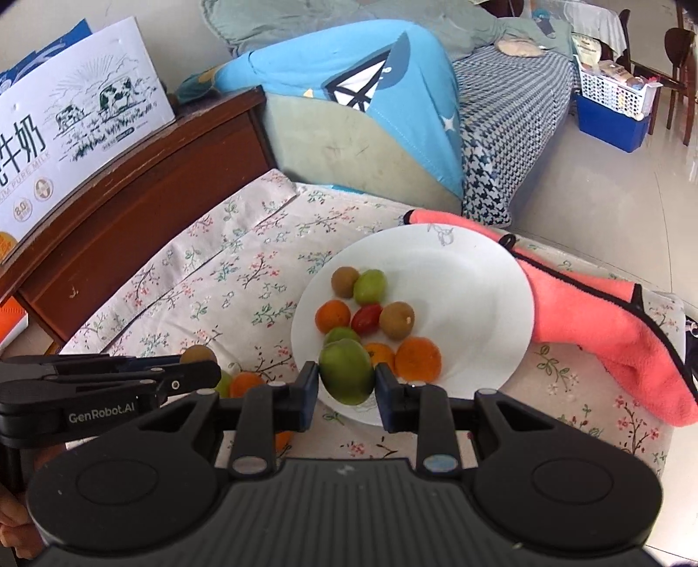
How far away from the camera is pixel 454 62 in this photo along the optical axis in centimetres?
92.3

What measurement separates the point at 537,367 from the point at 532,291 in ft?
0.201

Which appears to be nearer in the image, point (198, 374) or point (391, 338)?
point (198, 374)

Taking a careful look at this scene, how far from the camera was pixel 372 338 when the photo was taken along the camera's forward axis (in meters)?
0.264

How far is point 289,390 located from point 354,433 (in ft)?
0.446

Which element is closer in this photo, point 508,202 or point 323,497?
point 323,497

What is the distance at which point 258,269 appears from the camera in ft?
1.251

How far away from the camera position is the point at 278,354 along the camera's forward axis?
284 mm

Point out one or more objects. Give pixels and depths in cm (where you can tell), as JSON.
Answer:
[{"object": "pink towel", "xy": [611, 332], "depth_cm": 18.0}, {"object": "green fruit", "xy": [348, 372], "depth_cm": 13.3}, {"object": "white plate", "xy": [458, 279], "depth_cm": 28.0}, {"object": "wooden headboard", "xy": [131, 192], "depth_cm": 35.4}, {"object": "milk carton box", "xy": [79, 122]}]

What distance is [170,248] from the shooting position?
0.408m

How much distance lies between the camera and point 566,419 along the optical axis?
184 millimetres

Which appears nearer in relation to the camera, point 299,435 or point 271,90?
point 299,435

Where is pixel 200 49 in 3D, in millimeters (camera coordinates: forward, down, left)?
(598, -626, 368)

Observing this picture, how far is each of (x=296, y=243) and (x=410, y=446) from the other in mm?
280

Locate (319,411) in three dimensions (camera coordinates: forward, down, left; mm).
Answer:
(236, 90, 19)

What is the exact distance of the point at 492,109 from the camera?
50.5 cm

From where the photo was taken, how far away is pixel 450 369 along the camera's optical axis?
0.227 m

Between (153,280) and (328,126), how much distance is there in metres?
0.322
